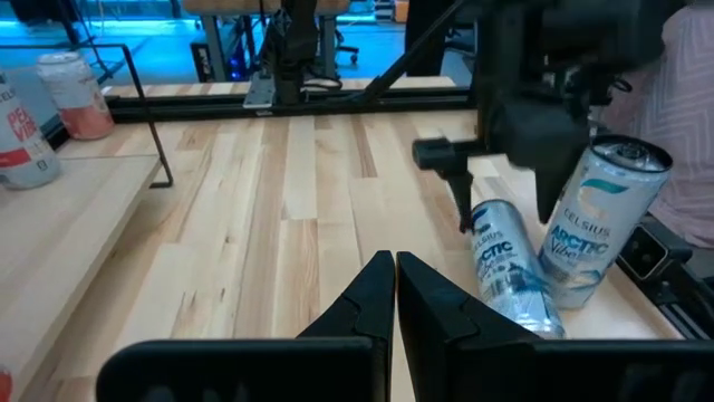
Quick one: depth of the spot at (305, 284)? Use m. 0.37 m
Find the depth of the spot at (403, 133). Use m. 0.66 m
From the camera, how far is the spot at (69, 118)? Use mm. 552 mm
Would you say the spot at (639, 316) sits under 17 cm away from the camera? No
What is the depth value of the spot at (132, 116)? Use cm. 64 cm
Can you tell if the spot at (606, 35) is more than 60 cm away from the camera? No
